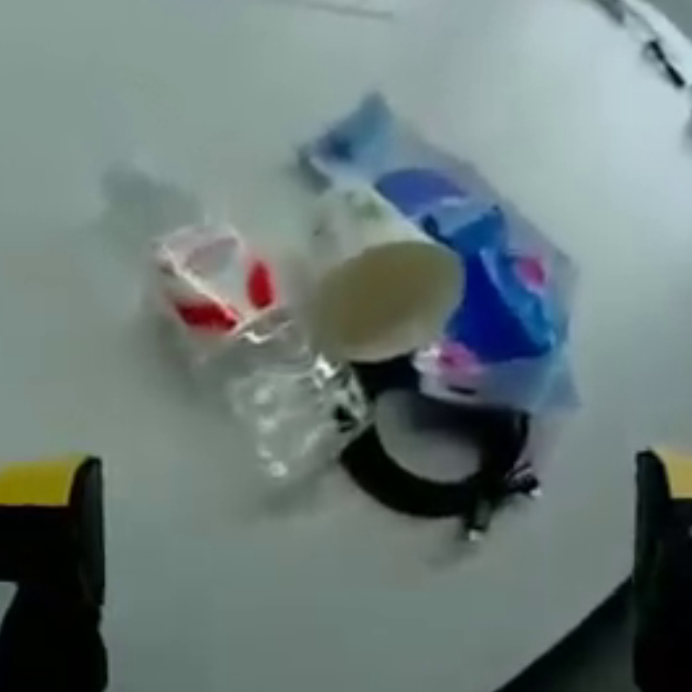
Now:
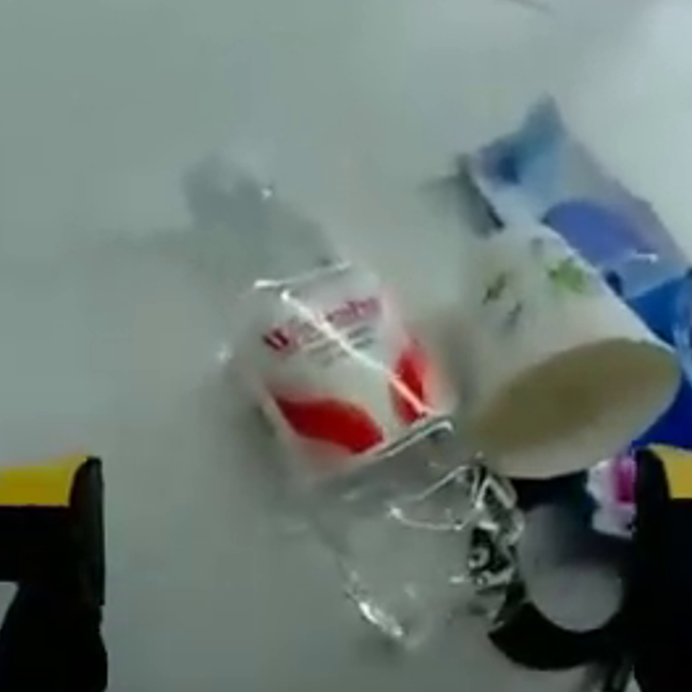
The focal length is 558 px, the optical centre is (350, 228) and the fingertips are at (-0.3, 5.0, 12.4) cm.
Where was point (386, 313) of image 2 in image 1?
[241, 248]
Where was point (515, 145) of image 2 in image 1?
[347, 131]
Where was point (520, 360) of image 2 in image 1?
[328, 268]
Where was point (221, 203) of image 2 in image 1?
[125, 191]
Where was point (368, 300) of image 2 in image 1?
[226, 239]
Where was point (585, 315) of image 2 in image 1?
[376, 233]
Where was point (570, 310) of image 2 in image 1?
[366, 232]
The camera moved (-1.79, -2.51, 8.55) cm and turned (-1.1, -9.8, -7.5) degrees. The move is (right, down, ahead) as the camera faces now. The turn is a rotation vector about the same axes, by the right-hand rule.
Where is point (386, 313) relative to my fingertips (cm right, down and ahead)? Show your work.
Same point in image 1: (241, 248)
Lens distortion: small
Without the rotation = (241, 248) rotated by (1.1, 9.8, 7.5) degrees = (337, 229)
Shift in y = 229 - 313 = -84 px
Pixels from centre = 229 - 228 = 1 px
Depth = (focal length * move down - pixels from centre * move ahead) / shift = (558 * (-2.51) - 1 * 8.55) / (-84) = (-1400.58 - 8.55) / (-84) = -1409.13 / (-84) = 16.8 cm
Right of the camera = (x - centre x) * depth / focal length = (386 - 350) * 16.8 / 558 = 1.1 cm
Down from the camera = (y - centre y) * depth / focal length = (313 - 228) * 16.8 / 558 = 2.6 cm
From the fingertips = (right, down, depth) - fingertips = (1.1, 2.6, 16.8) - (-0.3, 5.0, 12.4) = (1.4, -2.4, 4.4) cm
Is that point where the fingertips would close? no
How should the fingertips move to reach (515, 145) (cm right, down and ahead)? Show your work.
Same point in image 1: (347, 131)
Lens distortion: too large to triangulate
Estimated depth ~ 28.9 cm
Right of the camera ~ 8.9 cm
Down from the camera ~ -4.5 cm
From the fingertips = (right, down, depth) - fingertips = (8.9, -4.5, 28.9) - (-0.3, 5.0, 12.4) = (9.2, -9.5, 16.5) cm
Is that point where the fingertips would close? no
